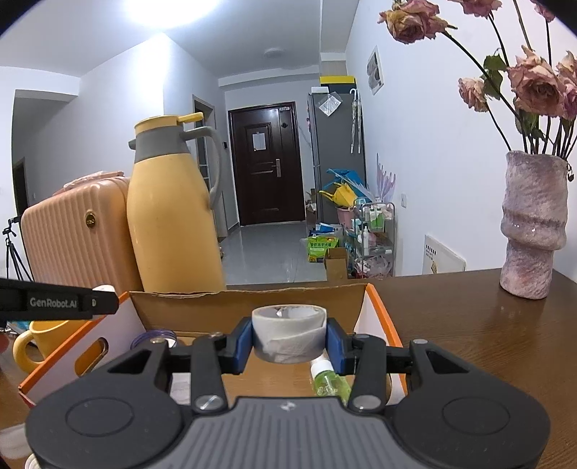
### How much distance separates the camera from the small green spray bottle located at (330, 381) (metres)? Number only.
0.21

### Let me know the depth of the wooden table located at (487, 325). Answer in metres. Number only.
0.29

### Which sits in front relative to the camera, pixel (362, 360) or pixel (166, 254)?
pixel (362, 360)

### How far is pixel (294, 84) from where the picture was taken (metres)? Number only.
3.84

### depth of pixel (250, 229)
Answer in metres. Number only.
4.50

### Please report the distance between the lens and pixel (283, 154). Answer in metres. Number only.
4.29

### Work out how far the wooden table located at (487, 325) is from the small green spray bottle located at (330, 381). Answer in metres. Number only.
0.25

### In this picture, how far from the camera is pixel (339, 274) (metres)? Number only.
2.04

